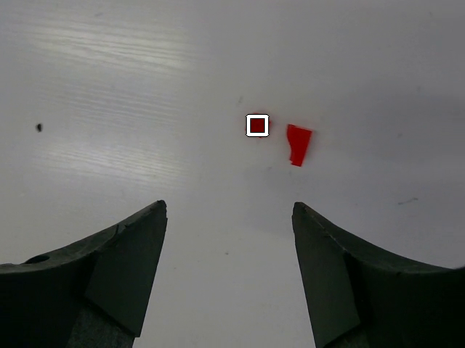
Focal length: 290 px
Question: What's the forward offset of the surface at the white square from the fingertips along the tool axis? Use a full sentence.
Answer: The approach-axis offset between the TCP and the surface at the white square is 4.1 inches.

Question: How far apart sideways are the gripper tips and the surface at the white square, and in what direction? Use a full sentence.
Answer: The arm's lateral step to align the jaws with the surface at the white square is 0.8 inches right.

